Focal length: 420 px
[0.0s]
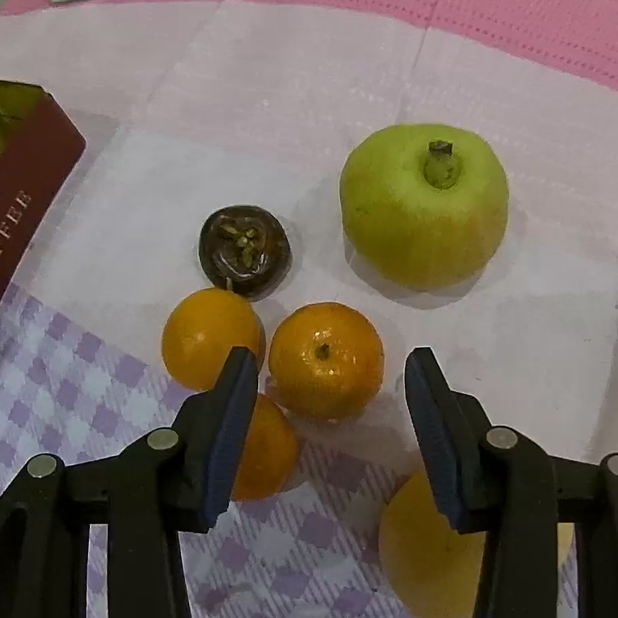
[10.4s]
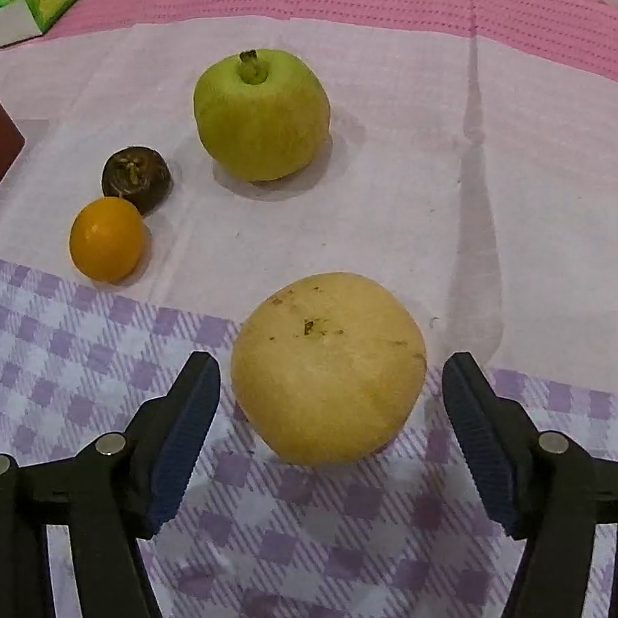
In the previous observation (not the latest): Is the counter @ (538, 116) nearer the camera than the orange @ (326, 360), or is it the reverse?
the orange
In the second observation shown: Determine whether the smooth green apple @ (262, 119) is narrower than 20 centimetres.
yes
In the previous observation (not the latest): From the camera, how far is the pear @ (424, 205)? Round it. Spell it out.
thirteen centimetres
